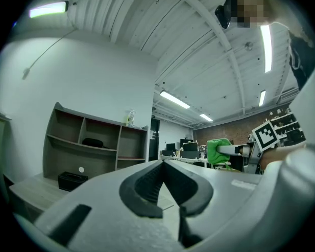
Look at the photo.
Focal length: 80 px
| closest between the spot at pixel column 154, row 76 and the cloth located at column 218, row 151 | The cloth located at column 218, row 151. |
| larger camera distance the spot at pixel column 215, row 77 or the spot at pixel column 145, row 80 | The spot at pixel column 215, row 77. |
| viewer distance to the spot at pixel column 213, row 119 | 4142 millimetres. |
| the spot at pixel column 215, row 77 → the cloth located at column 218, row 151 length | 2415 millimetres. |
